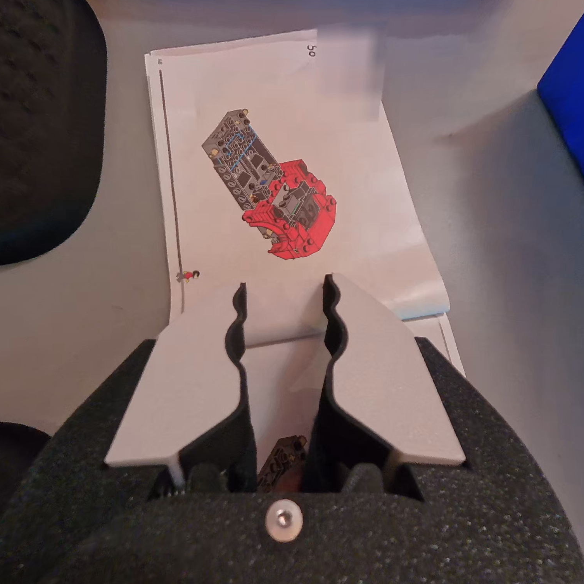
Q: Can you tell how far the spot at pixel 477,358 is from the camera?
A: Around 14.2 cm.
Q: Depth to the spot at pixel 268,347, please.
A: Around 14.1 cm.
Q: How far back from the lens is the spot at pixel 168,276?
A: Around 15.3 cm.
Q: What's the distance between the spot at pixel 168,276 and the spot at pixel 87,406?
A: Around 9.0 cm.
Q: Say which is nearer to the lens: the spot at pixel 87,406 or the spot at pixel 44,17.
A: The spot at pixel 87,406.
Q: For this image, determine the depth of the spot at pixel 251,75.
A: Around 19.2 cm.
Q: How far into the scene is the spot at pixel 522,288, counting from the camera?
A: Around 15.3 cm.
